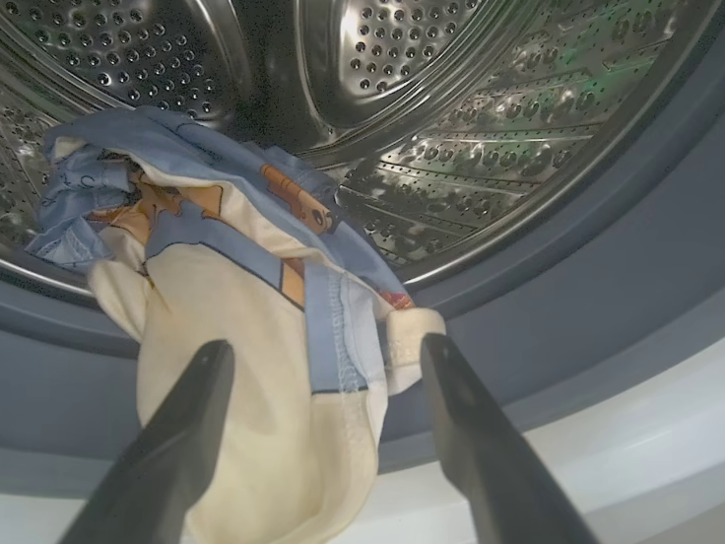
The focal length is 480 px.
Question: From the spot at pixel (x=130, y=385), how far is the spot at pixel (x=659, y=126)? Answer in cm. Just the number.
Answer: 22.5

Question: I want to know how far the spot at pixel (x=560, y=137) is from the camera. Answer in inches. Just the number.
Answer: 14.3

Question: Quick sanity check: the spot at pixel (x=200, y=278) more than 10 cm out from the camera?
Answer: Yes

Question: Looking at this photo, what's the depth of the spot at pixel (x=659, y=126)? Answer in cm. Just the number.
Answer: 18.4

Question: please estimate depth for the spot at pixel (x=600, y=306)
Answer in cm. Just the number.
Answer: 18.1

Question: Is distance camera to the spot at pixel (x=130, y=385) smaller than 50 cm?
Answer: Yes

